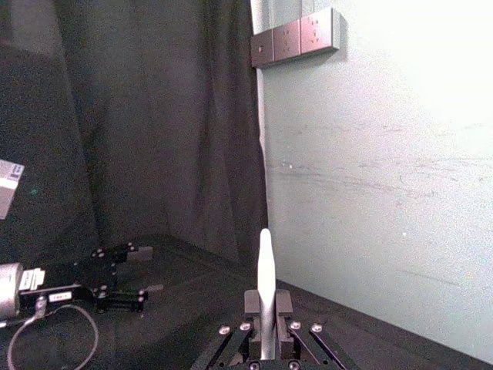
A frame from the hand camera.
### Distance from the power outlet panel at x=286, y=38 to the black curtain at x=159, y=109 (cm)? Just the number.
39.5

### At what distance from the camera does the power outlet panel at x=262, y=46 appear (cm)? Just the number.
86.5

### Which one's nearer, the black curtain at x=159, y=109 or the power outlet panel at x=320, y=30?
power outlet panel

